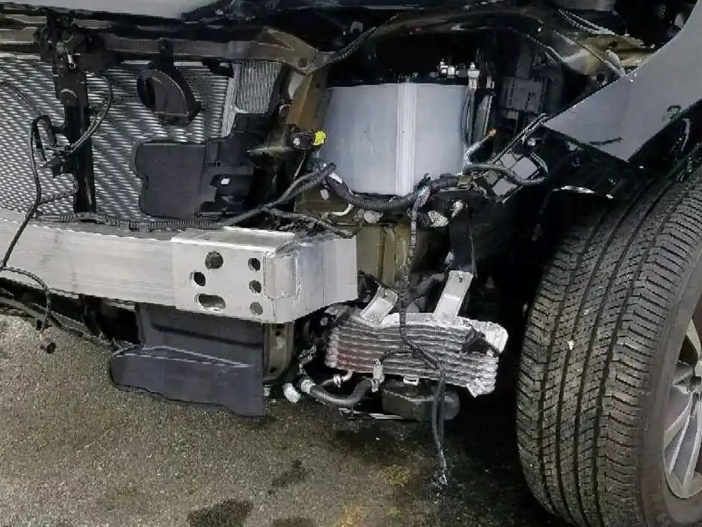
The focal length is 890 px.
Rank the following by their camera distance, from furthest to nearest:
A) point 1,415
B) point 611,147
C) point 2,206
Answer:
point 1,415 → point 2,206 → point 611,147

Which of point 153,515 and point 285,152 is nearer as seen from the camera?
point 285,152

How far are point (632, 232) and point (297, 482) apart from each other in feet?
3.89

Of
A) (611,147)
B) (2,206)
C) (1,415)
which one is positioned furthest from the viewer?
(1,415)

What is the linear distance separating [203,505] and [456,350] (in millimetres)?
991

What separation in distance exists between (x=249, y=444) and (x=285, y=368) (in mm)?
875

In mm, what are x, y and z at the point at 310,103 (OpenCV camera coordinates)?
(-85, -339, 1863)

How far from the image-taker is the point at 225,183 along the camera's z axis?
6.11 ft

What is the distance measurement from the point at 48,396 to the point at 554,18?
208 centimetres

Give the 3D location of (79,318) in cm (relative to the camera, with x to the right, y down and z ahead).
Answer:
(-66, 13, 216)

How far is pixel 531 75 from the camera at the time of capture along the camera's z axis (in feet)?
5.96

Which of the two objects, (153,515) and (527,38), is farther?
(153,515)

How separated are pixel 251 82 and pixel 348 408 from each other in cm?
75

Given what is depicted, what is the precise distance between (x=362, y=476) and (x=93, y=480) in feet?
2.50

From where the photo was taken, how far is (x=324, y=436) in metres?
2.77

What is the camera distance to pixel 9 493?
2486mm

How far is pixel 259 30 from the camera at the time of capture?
5.70ft

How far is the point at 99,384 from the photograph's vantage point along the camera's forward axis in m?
3.03

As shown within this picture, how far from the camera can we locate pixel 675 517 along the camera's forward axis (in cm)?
215

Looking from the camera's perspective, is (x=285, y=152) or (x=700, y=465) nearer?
(x=285, y=152)

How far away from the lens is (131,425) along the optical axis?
2806 mm

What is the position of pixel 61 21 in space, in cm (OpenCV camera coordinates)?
(-61, -51, 183)

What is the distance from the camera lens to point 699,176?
6.77ft
